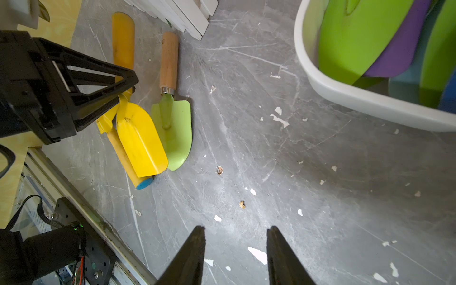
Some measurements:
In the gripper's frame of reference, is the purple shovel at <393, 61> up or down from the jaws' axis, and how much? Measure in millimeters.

85 mm up

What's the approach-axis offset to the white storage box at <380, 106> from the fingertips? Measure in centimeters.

3.8 cm

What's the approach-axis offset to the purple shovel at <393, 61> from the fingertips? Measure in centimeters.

7.3 cm

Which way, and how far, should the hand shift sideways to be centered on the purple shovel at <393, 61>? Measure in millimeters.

121 mm to the right

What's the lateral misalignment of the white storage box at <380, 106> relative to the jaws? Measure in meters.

0.092 m to the right

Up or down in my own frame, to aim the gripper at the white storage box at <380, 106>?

up

